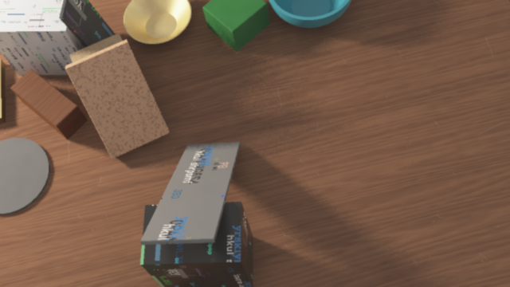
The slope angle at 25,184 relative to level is 0 degrees.
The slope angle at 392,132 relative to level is 0 degrees.
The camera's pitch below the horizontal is 63 degrees.
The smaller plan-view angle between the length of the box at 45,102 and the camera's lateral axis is 40 degrees.
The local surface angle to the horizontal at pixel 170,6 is 44 degrees.
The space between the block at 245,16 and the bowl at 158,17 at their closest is 1.9 cm.
